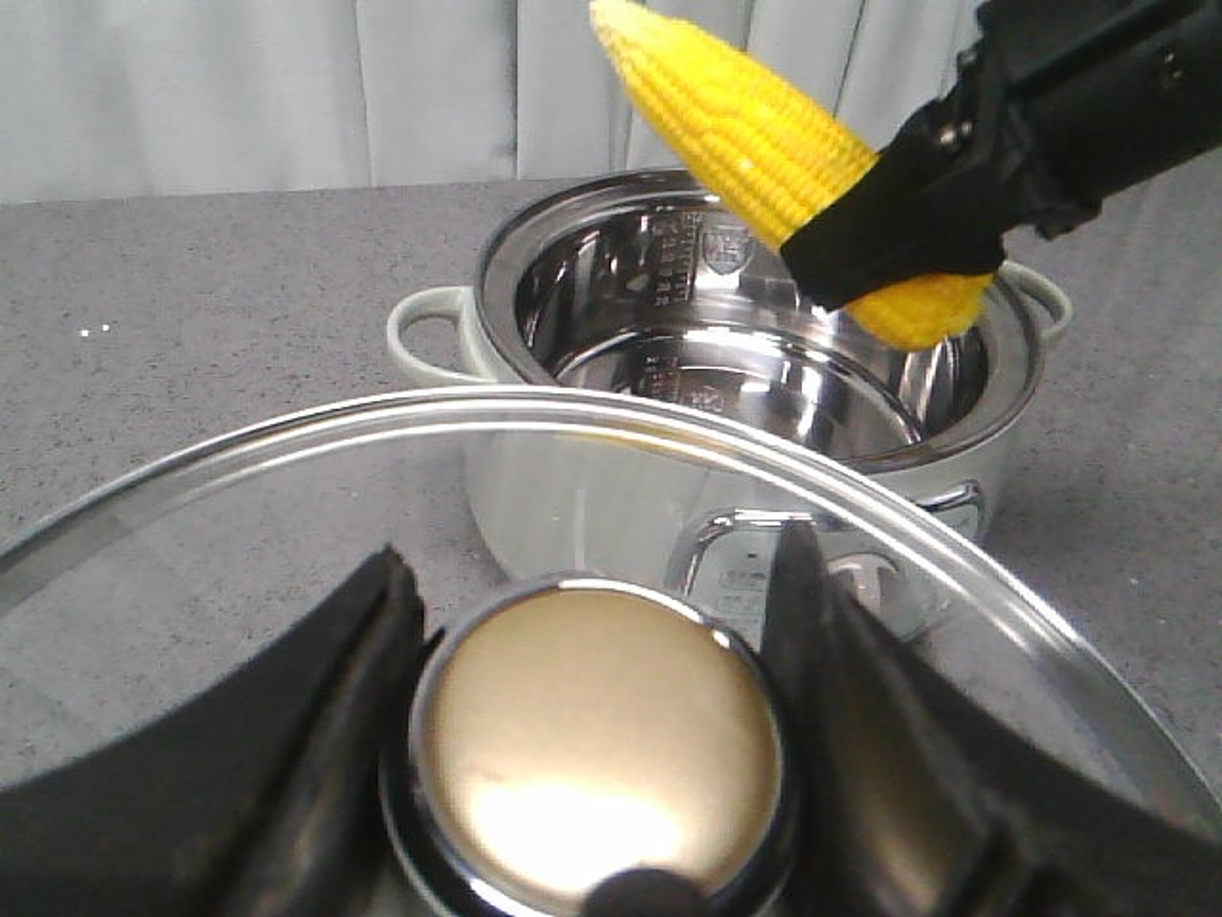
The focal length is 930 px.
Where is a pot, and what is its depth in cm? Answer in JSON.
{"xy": [621, 285], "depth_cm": 48.6}
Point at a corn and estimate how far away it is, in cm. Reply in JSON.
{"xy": [757, 142], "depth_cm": 33.1}
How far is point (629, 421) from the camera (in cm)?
19.7
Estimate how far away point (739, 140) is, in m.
0.33
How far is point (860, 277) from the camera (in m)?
0.31
